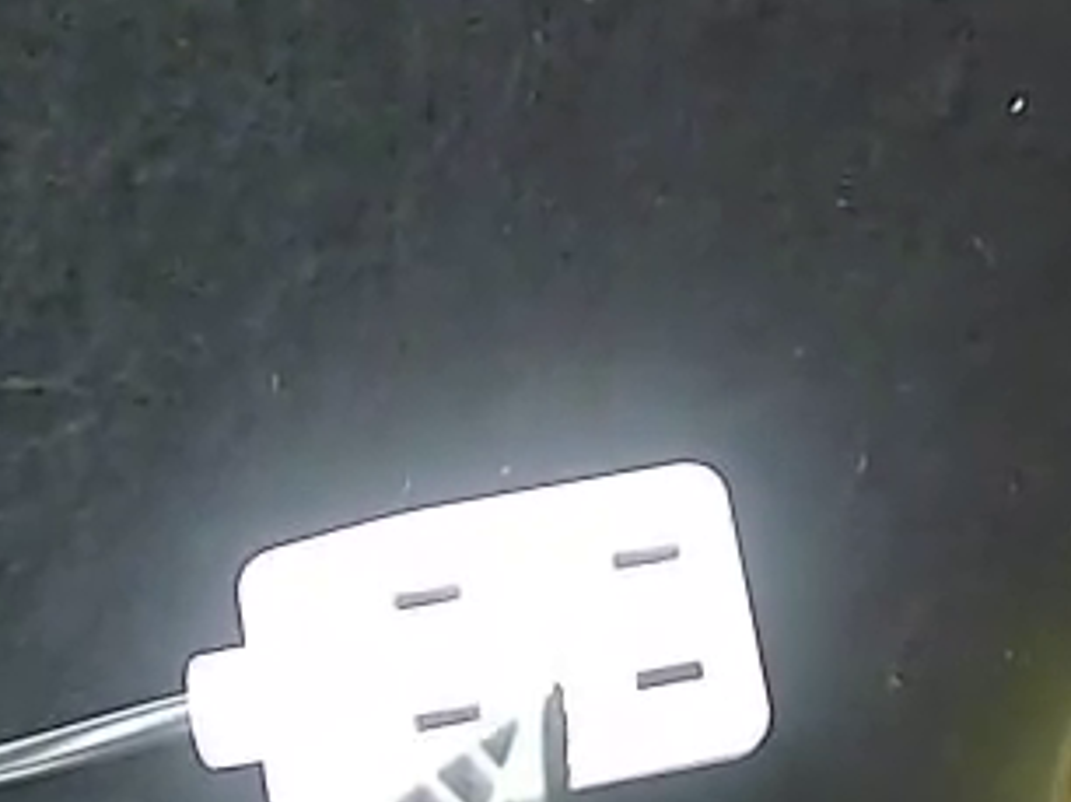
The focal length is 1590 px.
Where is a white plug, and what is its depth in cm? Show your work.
Location: (393, 632)
Edge pixels: (192, 705), (749, 604)
Span in the image = √((749 − 192)² + (705 − 604)²) = 566 px
Real span ≈ 6.0 cm
Depth = focal length × real span ÷ span in the image = 1590 × 6.0 ÷ 566 = 16.9 cm
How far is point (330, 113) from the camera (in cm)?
19.1
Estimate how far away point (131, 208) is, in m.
0.186
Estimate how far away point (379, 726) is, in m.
0.159
